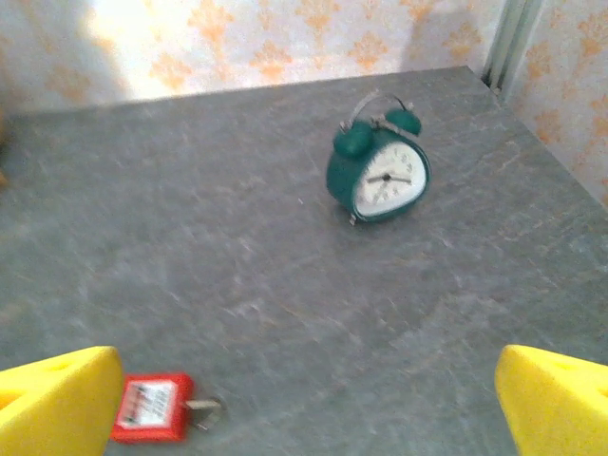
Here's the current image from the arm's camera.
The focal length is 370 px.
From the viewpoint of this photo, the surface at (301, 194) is 15.6 inches away.
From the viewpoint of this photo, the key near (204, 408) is 10.1 inches away.
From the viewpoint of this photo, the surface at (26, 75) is 19.6 inches away.
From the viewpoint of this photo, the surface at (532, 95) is 20.8 inches away.
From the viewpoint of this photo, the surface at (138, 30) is 18.9 inches away.
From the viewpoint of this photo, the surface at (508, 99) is 22.9 inches away.
